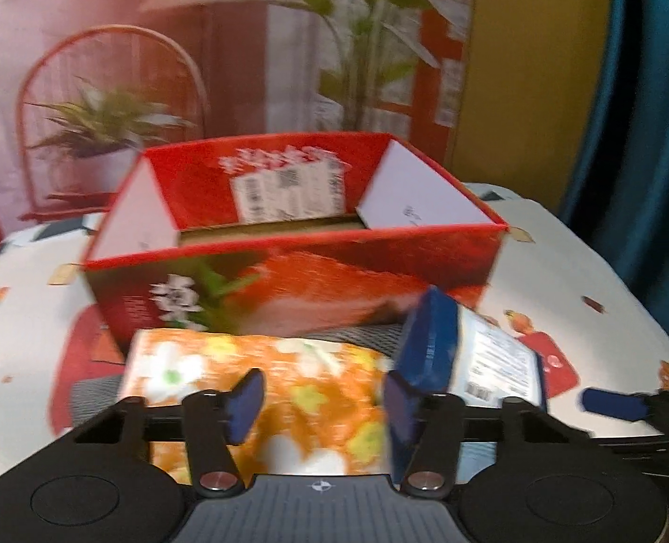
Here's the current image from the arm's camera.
In this image, the point at 566,143 is behind the point at 275,4 by roughly 11.7 centimeters.
Measured from the camera, the point at 230,136 is 62.3 centimeters away.
The point at 468,91 appears at a camera distance of 63.9 centimeters.
In the comparison between the point at 478,287 and the point at 303,368, the closer to the camera is the point at 303,368.
The depth of the point at 566,350 is 31.4 centimeters.
